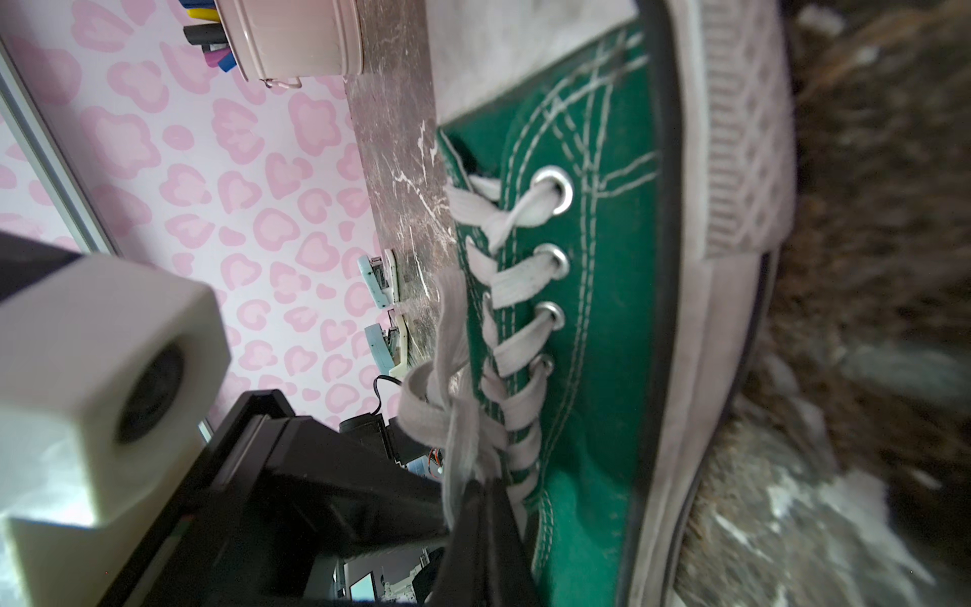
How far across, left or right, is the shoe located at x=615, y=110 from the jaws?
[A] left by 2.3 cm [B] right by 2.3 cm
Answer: [B] right by 2.3 cm
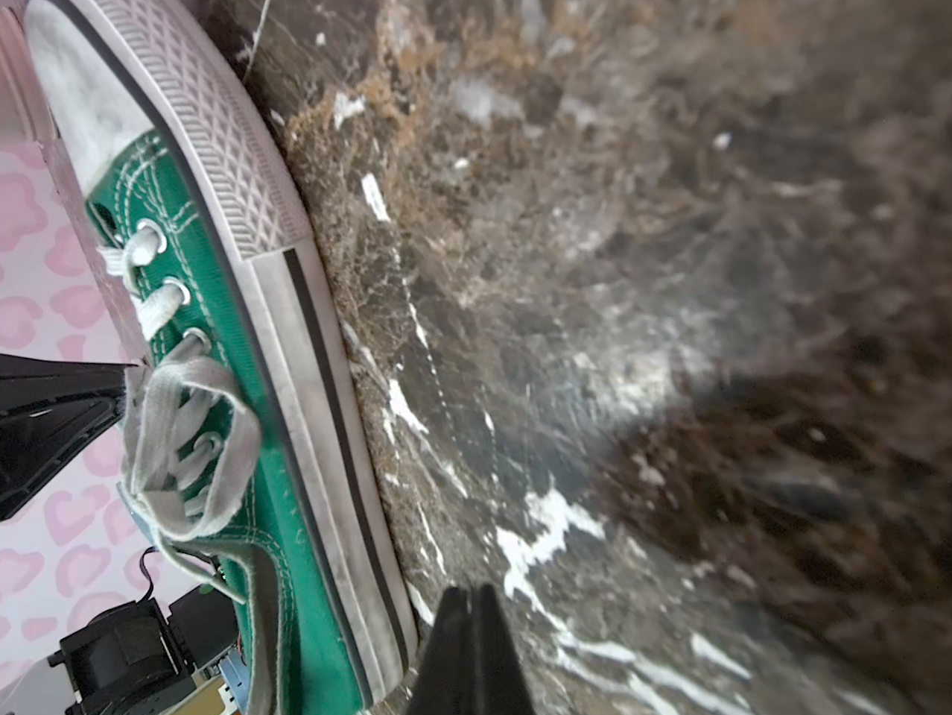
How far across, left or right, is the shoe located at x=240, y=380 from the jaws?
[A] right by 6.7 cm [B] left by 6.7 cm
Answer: [B] left by 6.7 cm
